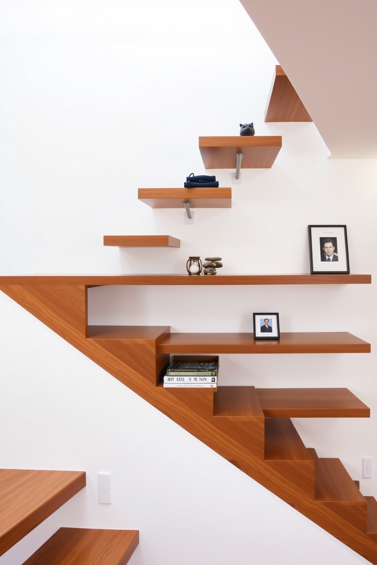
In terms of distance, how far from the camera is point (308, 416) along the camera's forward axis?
206 cm

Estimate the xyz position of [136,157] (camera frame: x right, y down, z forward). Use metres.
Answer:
(-0.30, -0.71, 2.36)

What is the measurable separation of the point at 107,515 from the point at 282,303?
1.43 metres

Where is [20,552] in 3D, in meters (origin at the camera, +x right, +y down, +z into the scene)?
(-0.84, 1.35, 2.07)

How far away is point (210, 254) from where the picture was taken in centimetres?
235

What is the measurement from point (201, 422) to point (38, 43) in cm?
226

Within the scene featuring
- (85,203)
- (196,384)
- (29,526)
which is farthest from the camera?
(85,203)

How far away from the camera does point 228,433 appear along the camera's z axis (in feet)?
6.48

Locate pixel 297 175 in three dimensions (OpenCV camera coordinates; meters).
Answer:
(0.61, -0.60, 2.32)

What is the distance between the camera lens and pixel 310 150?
231 centimetres

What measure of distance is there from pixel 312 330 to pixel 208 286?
64 cm

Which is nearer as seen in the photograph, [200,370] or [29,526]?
[29,526]

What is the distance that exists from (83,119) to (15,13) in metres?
0.70

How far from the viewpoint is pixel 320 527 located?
1.95 metres

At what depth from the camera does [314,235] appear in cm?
229

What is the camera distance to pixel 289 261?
2.33 meters

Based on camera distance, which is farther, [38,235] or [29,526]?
[38,235]

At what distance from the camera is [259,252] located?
2.34 m

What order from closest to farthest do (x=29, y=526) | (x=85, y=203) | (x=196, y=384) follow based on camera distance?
(x=29, y=526)
(x=196, y=384)
(x=85, y=203)

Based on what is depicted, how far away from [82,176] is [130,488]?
5.55 feet

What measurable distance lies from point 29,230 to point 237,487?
1789mm

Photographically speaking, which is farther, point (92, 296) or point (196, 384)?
point (92, 296)

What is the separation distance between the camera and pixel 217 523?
2.00 meters
